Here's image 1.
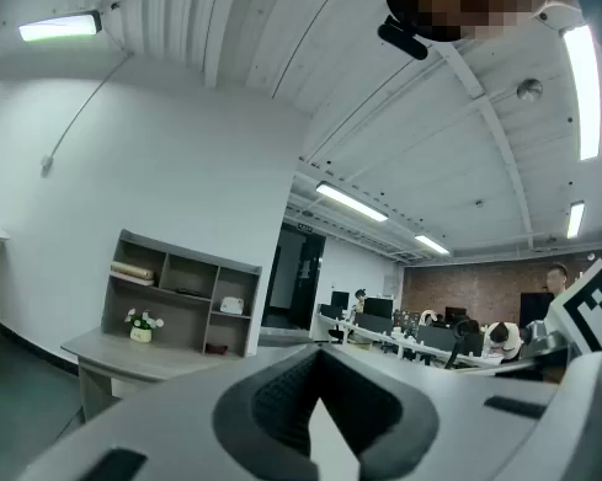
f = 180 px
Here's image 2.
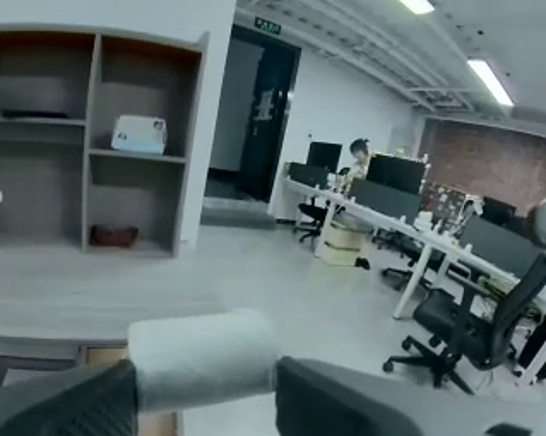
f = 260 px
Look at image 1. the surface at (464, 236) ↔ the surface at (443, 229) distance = 2.1ft
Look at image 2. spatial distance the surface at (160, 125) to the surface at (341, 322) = 6.0ft
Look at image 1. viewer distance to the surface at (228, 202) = 4.1ft
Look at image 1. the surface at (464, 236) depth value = 10.4ft
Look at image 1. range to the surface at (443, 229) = 10.5ft
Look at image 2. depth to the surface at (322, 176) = 10.5ft
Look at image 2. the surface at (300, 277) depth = 8.1ft
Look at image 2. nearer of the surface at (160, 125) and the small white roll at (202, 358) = the small white roll at (202, 358)
